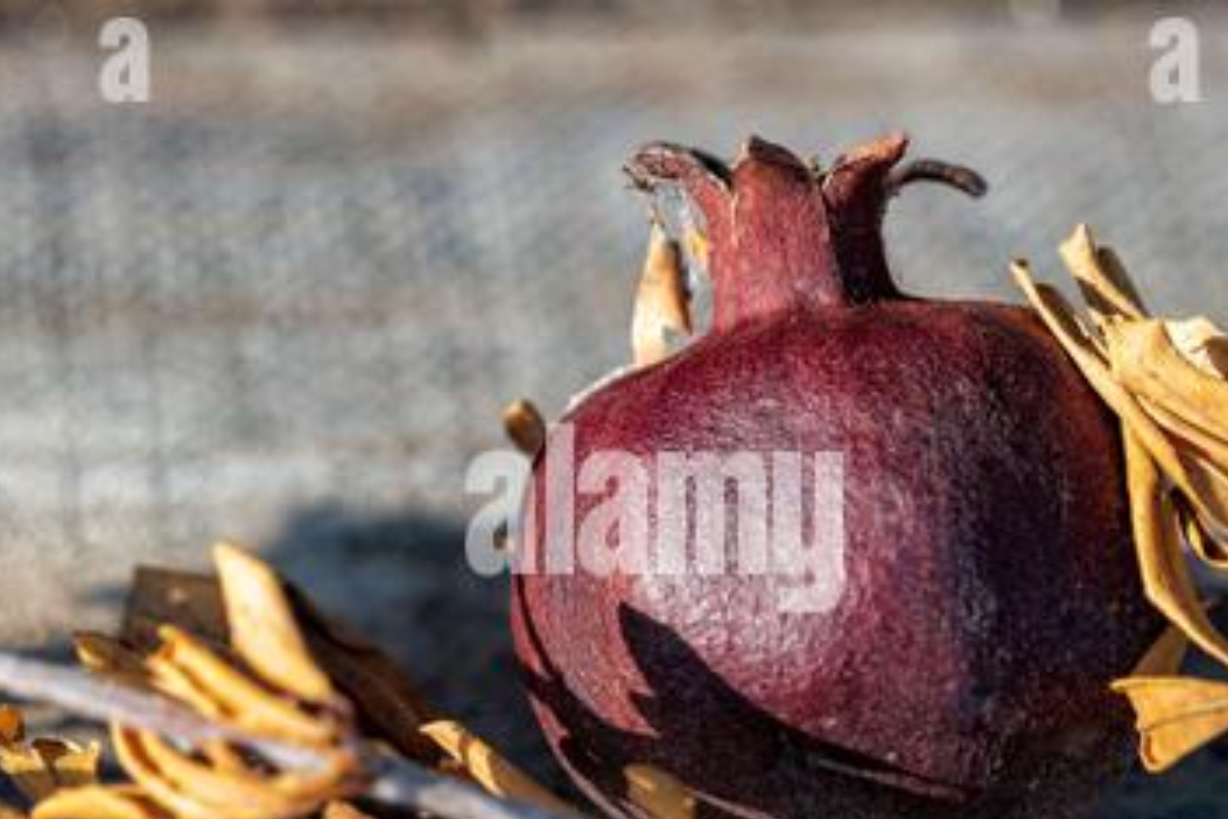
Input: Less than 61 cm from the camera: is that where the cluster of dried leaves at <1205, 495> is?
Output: yes
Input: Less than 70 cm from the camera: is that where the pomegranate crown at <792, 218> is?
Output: yes
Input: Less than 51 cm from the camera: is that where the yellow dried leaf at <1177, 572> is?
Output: yes
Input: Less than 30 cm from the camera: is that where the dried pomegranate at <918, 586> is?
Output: no
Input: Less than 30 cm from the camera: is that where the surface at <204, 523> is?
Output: no
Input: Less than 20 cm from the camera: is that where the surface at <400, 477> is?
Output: no
